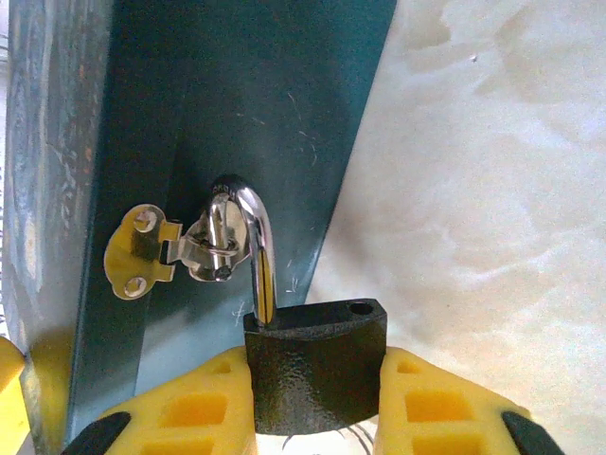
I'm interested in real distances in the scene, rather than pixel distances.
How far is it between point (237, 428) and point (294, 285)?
68 millimetres

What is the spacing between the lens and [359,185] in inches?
4.65

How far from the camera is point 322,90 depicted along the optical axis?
4.06 inches

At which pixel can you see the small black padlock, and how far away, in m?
(316, 364), 0.084 m

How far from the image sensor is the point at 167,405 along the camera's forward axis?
69mm

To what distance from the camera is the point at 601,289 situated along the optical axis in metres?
0.075

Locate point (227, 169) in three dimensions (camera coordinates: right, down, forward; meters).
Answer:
(-0.018, -0.014, 0.087)

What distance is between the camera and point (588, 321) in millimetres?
77

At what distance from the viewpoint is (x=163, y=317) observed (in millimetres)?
92

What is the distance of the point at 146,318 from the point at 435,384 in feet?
0.216

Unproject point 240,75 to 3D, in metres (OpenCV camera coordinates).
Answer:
(-0.014, -0.035, 0.083)

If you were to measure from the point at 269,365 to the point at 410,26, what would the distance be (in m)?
0.098

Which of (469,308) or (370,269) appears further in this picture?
(370,269)

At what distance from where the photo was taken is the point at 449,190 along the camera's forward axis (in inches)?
3.84

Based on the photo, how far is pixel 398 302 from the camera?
0.109 meters

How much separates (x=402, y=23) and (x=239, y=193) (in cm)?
7.3

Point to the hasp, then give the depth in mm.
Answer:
(204, 245), 85 mm

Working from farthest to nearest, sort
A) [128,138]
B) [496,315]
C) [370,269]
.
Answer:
[370,269] → [496,315] → [128,138]

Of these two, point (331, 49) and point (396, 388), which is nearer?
point (396, 388)

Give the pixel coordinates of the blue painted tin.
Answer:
(227, 104)
